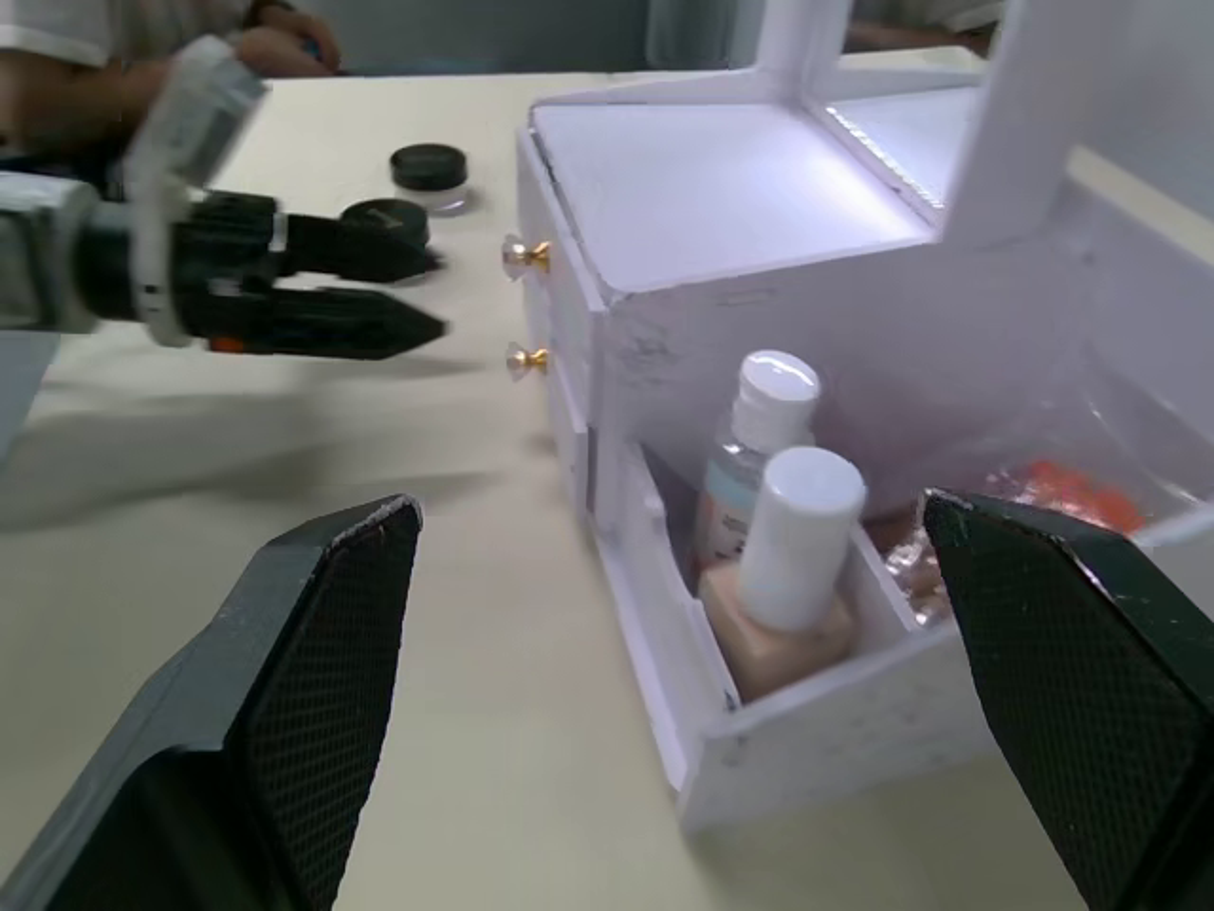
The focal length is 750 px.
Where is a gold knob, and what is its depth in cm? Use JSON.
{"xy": [520, 257], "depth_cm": 30.9}
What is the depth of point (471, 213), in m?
0.498
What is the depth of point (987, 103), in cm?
20.6
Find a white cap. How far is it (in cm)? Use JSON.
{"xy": [810, 498], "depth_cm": 17.3}
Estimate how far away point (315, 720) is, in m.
0.067
